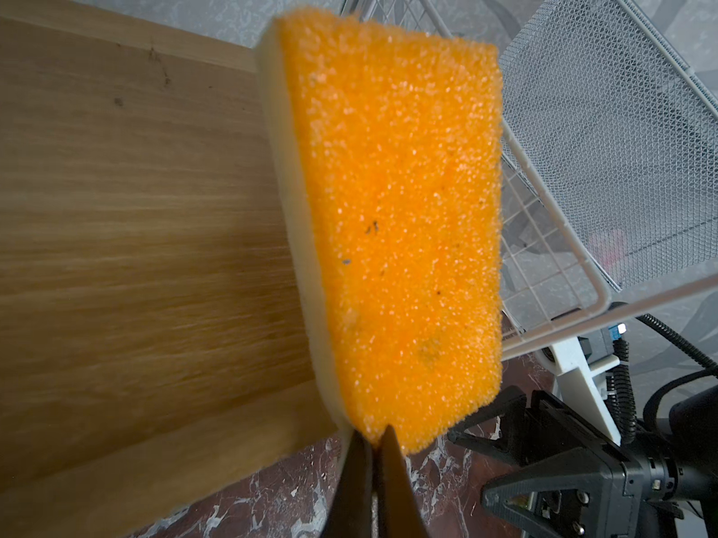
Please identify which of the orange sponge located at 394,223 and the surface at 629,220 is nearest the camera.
the orange sponge located at 394,223

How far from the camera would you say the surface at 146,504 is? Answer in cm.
about 8.1 cm

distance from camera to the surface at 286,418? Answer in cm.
about 10.2 cm

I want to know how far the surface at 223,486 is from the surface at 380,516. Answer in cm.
about 5.1 cm

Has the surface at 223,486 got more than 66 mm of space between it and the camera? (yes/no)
yes

